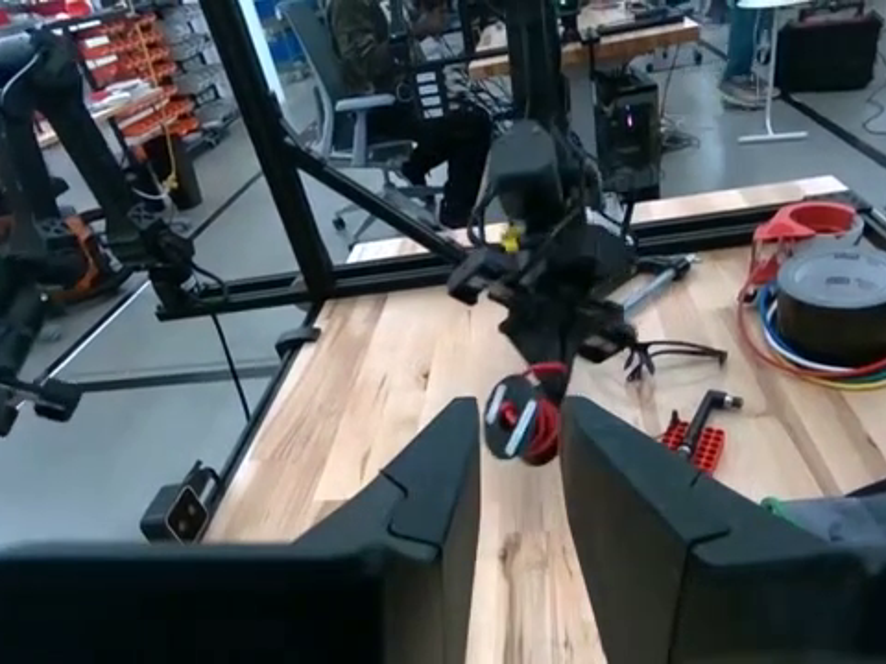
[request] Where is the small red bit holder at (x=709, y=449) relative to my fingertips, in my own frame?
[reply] right by 7.7 inches / down by 8.3 inches / forward by 13.0 inches
